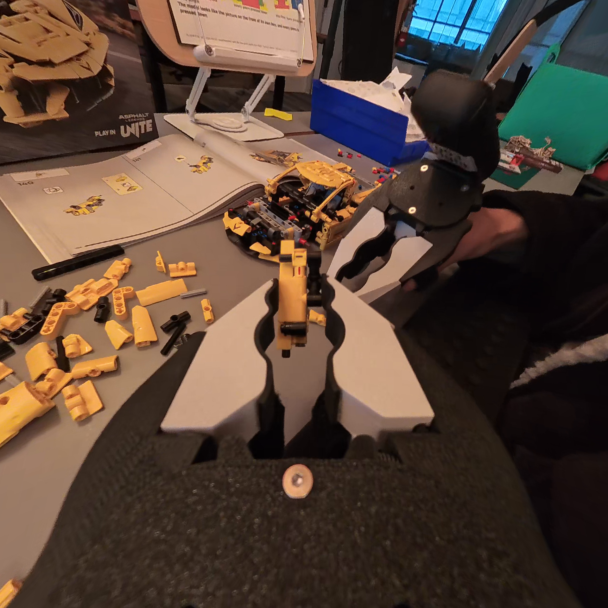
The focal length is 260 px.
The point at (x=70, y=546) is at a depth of 4 cm.
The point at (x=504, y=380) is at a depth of 22 cm.
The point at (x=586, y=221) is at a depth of 27 cm.
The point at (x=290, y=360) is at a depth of 22 cm.
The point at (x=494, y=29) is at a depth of 462 cm.
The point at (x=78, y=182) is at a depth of 32 cm.
